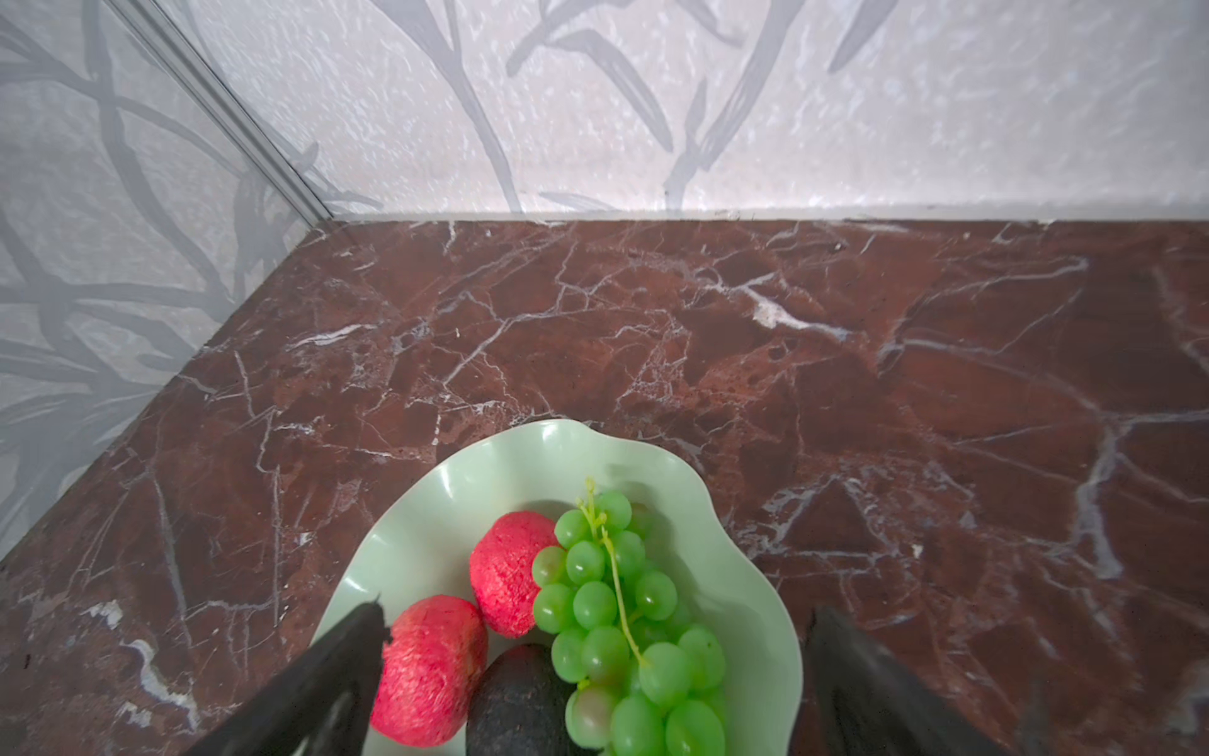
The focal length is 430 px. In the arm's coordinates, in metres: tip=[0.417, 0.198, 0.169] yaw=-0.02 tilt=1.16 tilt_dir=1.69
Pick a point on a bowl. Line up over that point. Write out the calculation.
Bowl: pixel (420, 524)
Going straight down, the gripper lands at: (650, 667)
Offset right in the image ≈ -0.131 m
Offset up in the image ≈ 0.074 m
Image right, in the arm's axes = (cos(yaw), sin(yaw)) = (cos(-0.02), sin(-0.02)) = (1.000, -0.020)
Image up, in the arm's axes = (-sin(yaw), cos(yaw)) = (0.020, 1.000)
Move = offset right * image right + offset up * image up = -0.131 * (1.000, -0.020) + 0.074 * (0.020, 1.000) = (-0.130, 0.077) m
Target = tip + move = (0.417, 0.198) + (-0.130, 0.077) = (0.287, 0.275) m
Distance to move = sqrt((-0.130)^2 + 0.077^2) = 0.151 m
Lined up to begin with (within 0.02 m)? 0.151 >= 0.02, so no
